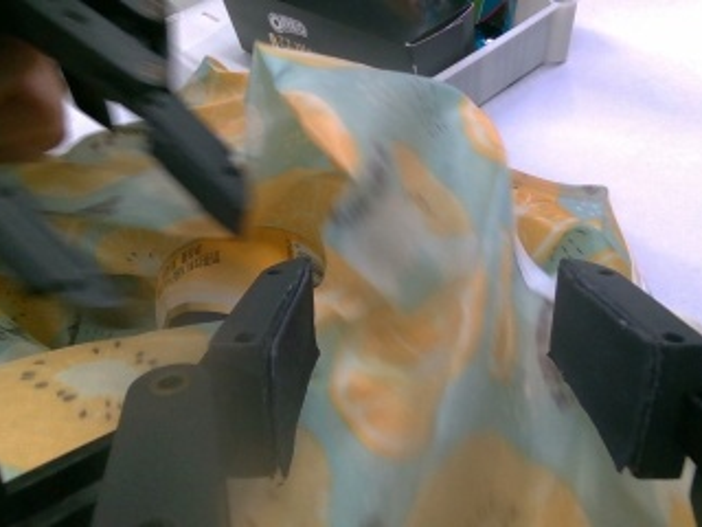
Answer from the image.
1. Compute the depth of the point at (389, 141) in camera coordinates. Answer in a sentence.
Along the camera's viewing axis, the point at (389, 141) is 10.6 cm out.
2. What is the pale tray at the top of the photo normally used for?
Holding and organizing items
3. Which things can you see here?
I can see dark gripper parts, a crumpled fruit-print sheet, a yellow-orange container with dark printing, a pale tray, a dark box and a white surface.
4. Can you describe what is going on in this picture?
Dark gripper jaws are positioned around a crumpled, fruit-patterned sheet of material on a white surface, with a yellow-orange container partly tucked in its folds.
